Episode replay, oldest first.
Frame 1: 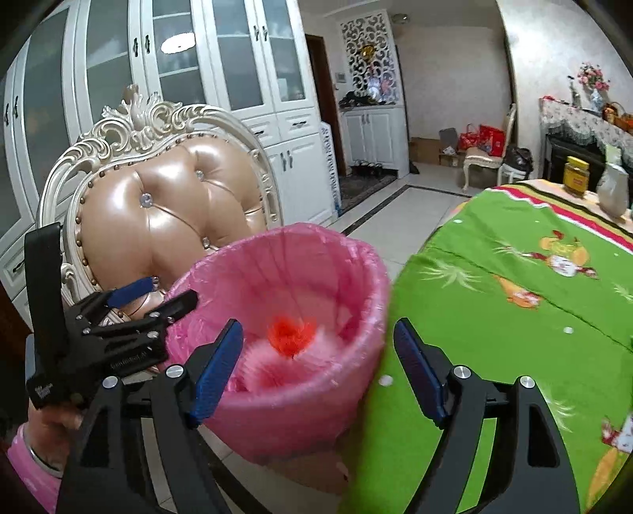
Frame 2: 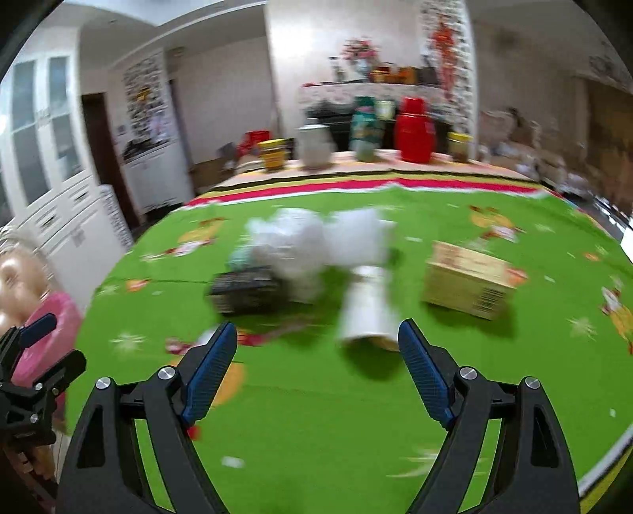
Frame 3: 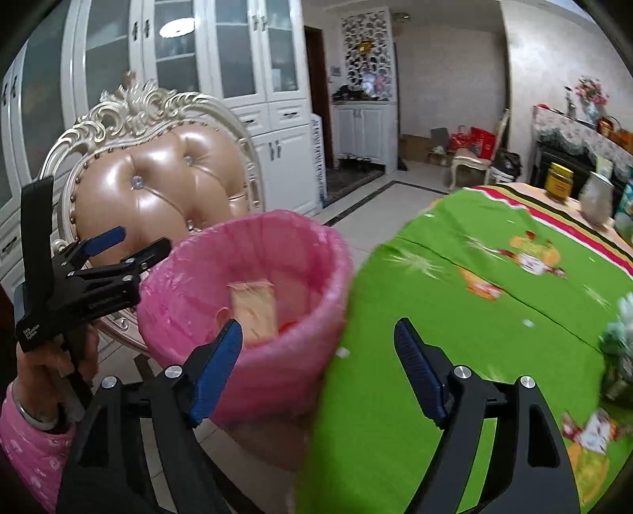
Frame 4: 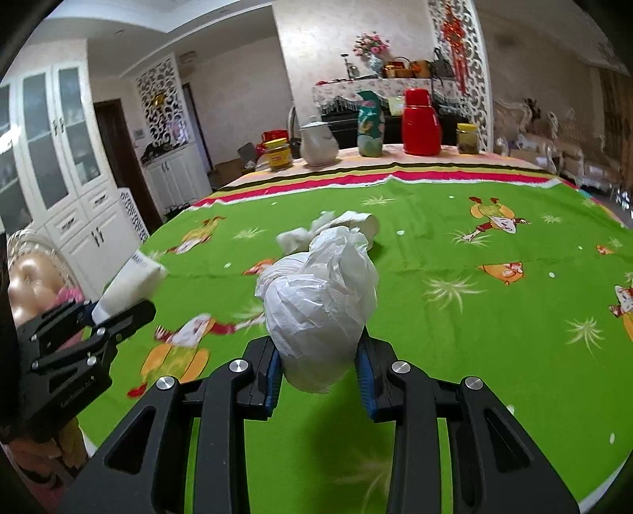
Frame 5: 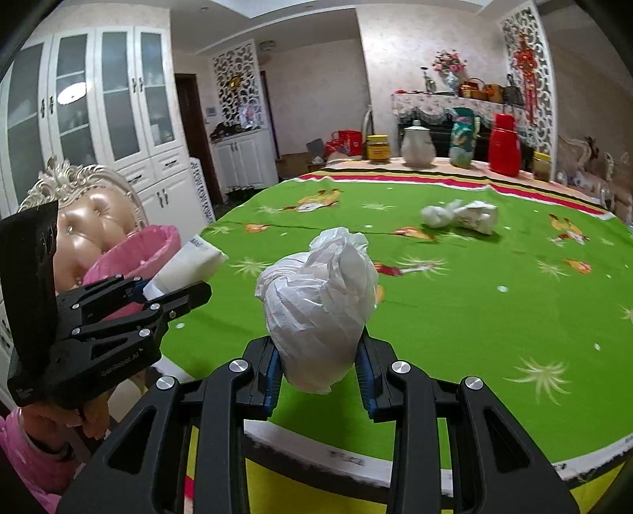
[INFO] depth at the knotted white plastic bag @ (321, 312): 9.3 cm
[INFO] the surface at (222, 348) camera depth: 22.2 cm
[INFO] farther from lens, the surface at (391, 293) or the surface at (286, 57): the surface at (286, 57)
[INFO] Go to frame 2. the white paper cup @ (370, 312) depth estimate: 20.6 cm
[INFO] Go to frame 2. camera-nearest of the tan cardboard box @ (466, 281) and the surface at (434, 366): the surface at (434, 366)
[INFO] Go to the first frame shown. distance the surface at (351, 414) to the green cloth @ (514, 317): 18.4 cm
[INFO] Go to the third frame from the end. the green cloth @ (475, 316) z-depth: 20.9 cm
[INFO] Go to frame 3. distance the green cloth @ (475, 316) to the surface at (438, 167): 379.9 cm
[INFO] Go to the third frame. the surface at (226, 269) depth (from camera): 36.0 cm
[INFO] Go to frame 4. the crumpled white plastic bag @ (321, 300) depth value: 9.5 cm
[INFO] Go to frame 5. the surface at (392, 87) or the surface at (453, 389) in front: the surface at (453, 389)
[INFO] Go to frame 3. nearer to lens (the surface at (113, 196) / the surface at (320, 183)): the surface at (113, 196)
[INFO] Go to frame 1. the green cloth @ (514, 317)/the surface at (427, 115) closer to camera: the green cloth @ (514, 317)
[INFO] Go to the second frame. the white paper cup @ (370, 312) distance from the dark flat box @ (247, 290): 12.7 cm
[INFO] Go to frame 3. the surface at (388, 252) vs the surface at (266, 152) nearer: the surface at (388, 252)
